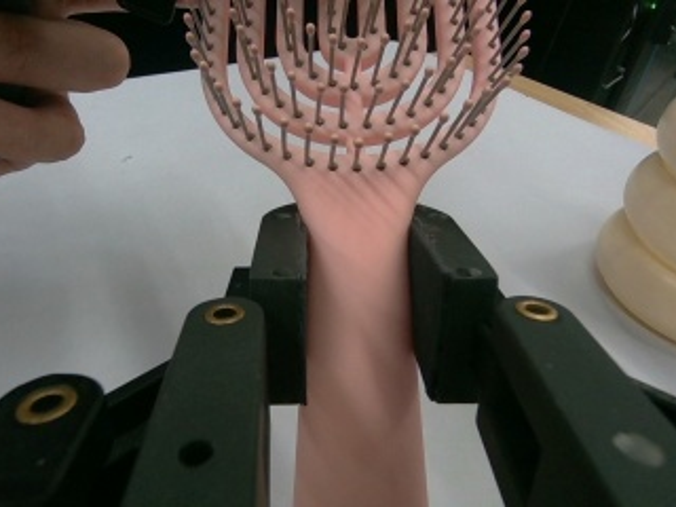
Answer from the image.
Q: Straight-line distance, the handle @ (360, 358) to the spot at pixel (571, 277)?
A. 4.1cm
B. 19.6cm
C. 1.9cm
D. 9.0cm
A: B.
Q: If you measured straight from the spot at pixel (396, 227) to the spot at pixel (429, 336) with a ruler, what would you get?
A. 2.6cm
B. 4.0cm
C. 6.1cm
D. 9.3cm
A: A.
Q: Please tell me the depth of the handle @ (360, 358) as seen from the camera.
A. 9.4cm
B. 5.2cm
C. 2.9cm
D. 16.8cm
A: A.
Q: How far into the scene is the spot at pixel (446, 343), counting from the camera?
A. 8.2cm
B. 21.0cm
C. 33.6cm
D. 13.1cm
A: A.
Q: The spot at pixel (478, 282) and the spot at pixel (624, 113): distance?
A. 607.7cm
B. 167.6cm
C. 395.5cm
D. 257.4cm
A: B.
Q: Need depth of the spot at pixel (478, 282) from the camera.
A. 3.9cm
B. 7.9cm
A: B.
